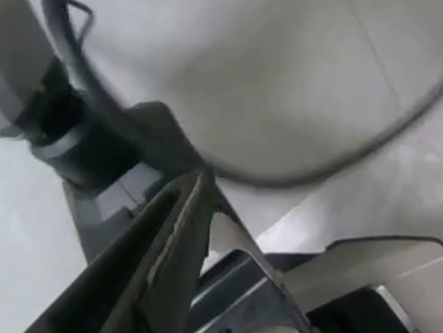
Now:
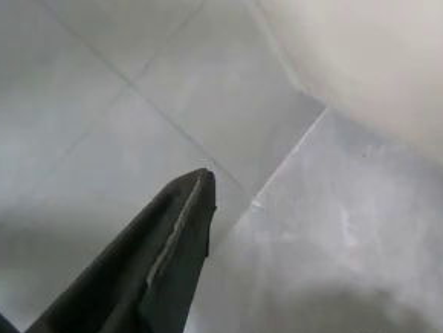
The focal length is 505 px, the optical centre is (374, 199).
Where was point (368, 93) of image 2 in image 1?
out of view
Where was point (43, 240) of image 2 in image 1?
[223, 91]
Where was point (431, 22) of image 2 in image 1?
out of view
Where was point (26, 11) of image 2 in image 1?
out of view
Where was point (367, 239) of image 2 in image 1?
out of view
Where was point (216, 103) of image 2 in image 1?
[399, 1]
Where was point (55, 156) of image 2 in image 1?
[252, 11]
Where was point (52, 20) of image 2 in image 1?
out of view
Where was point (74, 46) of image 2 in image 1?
out of view
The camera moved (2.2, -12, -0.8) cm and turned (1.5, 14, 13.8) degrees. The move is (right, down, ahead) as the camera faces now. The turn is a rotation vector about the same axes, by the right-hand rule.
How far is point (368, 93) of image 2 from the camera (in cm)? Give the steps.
Same point in image 1: out of view, so can't triangulate
Depth ≈ 69.9 cm
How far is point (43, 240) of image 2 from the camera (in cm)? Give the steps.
Same point in image 1: (223, 91)
Lens distortion: small
With the camera's turn undone = (223, 91) rotated by (-1.5, -14, -13.8) degrees = (53, 152)
Parallax in y = 152 - 240 = -88 px
Pixels from centre = 152 - 199 = -47 px
Depth = (focal length * move down - pixels from centre * move ahead) / parallax = (505 * (-12) - (-47) * (-0.8)) / (-88) = (-6060 - 37.6) / (-88) = -6097.6 / (-88) = 69.3 cm
